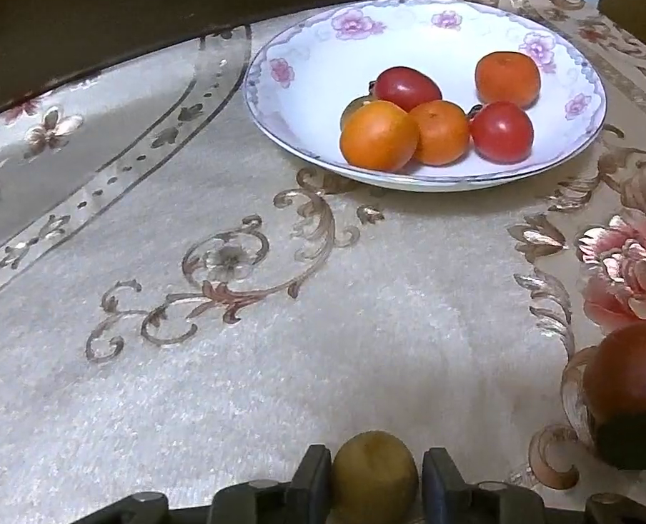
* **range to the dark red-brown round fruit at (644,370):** 0.13 m
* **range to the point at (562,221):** 0.22 m
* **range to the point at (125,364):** 0.19 m
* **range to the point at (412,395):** 0.17 m
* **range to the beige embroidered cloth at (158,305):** 0.21 m
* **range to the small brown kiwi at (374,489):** 0.13 m
